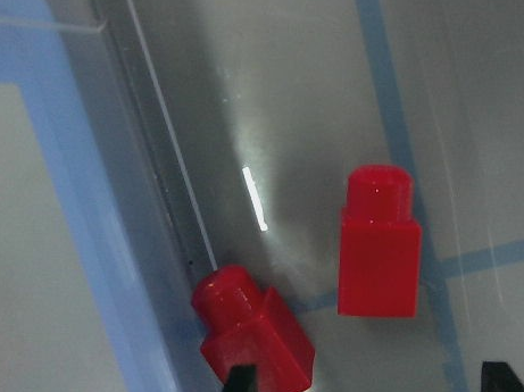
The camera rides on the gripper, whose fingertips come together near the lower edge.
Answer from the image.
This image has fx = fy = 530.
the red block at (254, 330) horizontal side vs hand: left
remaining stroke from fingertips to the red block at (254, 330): 5.2 cm
